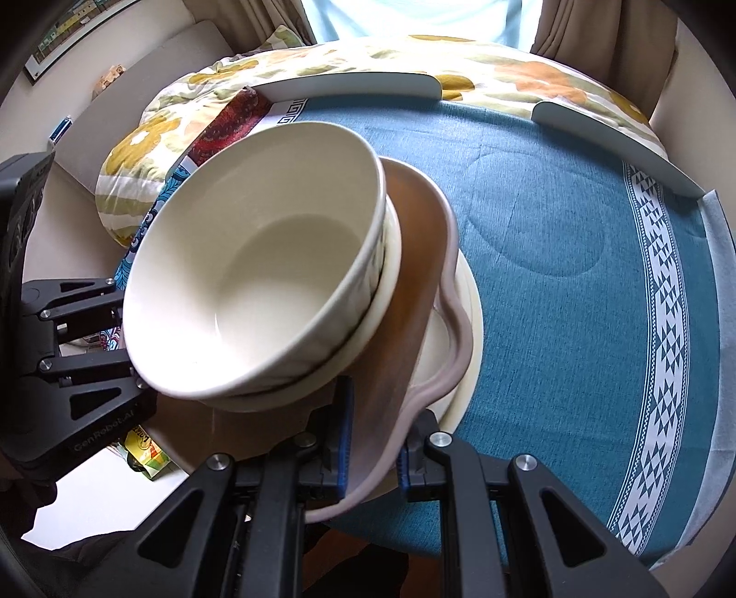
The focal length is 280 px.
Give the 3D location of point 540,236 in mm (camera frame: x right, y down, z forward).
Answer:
(120, -54, 167)

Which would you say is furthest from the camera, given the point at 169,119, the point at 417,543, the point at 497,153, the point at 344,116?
the point at 169,119

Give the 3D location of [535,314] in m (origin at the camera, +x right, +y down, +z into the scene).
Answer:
(0.101, 0.000, 0.152)

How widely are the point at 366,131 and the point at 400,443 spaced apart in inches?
10.18

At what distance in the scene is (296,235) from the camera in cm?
11.2

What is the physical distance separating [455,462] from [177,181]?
0.34 meters

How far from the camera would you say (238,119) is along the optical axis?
10.40 inches

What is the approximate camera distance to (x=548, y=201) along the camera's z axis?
0.571 feet

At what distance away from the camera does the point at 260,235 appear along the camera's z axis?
0.12m

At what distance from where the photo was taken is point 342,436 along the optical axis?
7.6 centimetres

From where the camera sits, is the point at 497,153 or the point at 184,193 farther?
the point at 497,153

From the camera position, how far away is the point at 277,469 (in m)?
0.06

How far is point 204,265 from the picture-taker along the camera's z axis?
10.8 cm

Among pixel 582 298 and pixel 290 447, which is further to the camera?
pixel 582 298

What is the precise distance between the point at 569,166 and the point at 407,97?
180 mm

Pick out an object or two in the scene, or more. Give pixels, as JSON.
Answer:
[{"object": "plate", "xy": [414, 295]}]

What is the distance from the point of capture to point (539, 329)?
148 millimetres

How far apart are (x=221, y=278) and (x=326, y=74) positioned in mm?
284
